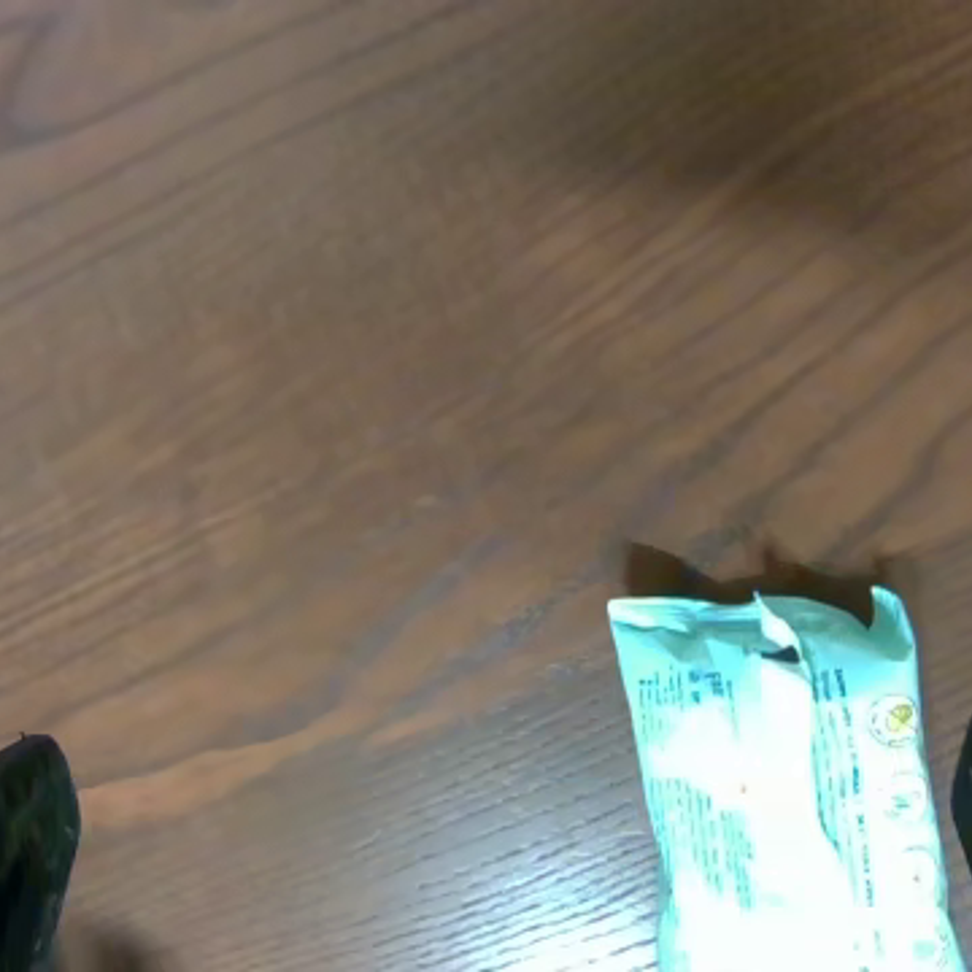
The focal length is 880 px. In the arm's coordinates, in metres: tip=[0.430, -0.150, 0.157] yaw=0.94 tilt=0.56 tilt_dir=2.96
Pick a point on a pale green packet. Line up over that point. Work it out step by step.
Pale green packet: pixel (787, 770)
Where the gripper would land: (637, 651)
Error right in the image ≈ 0.038 m
Error up in the image ≈ -0.028 m
Image right, in the arm's axes = (cos(yaw), sin(yaw)) = (cos(0.94), sin(0.94)) = (0.590, 0.808)
Image up, in the arm's axes = (-sin(yaw), cos(yaw)) = (-0.808, 0.590)
Move = error right * image right + error up * image up = 0.038 * (0.590, 0.808) + (-0.028) * (-0.808, 0.590) = (0.045, 0.014) m
Target = tip + move = (0.430, -0.150) + (0.045, 0.014) = (0.475, -0.136) m
Distance to move = sqrt(0.045^2 + 0.014^2) = 0.047 m
Lined up before moving (within 0.02 m)? 0.047 >= 0.02, so no
